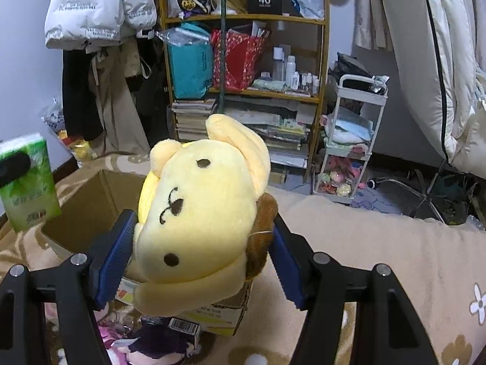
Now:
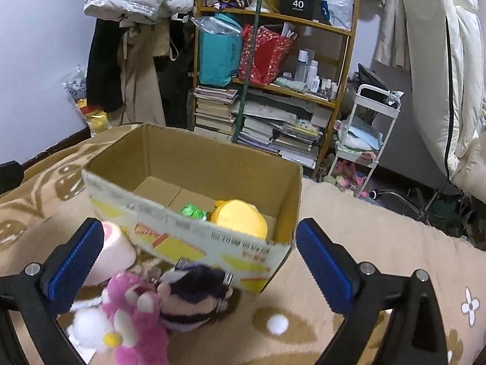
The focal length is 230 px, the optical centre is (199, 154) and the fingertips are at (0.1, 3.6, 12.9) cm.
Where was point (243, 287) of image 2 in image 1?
[213, 331]
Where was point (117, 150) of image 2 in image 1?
[75, 205]
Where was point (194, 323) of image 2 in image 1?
out of view
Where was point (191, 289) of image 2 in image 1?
[152, 349]
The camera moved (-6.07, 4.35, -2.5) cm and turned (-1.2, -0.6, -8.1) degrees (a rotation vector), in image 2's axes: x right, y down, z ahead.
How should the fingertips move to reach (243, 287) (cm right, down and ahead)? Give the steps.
Same point in image 1: (213, 331)
Lens distortion: too large to triangulate
Depth ≈ 23.6 cm
Right of the camera ≈ 5.2 cm
Down from the camera ≈ 15.8 cm
Offset = (right, down, depth) - fingertips = (5.2, 15.8, 23.6) - (0.1, 3.6, 12.9) = (5.1, 12.2, 10.7) cm
Between the fingers? no
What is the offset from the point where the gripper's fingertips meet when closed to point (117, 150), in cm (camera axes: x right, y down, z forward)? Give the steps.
Same point in image 1: (75, 205)
Lens distortion: too large to triangulate
Depth ≈ 30.4 cm
Right of the camera ≈ -11.5 cm
Down from the camera ≈ -0.4 cm
Offset = (right, down, depth) - fingertips = (-11.5, -0.4, 30.4) - (0.1, 3.6, 12.9) = (-11.6, -4.0, 17.5) cm
Between the fingers? no
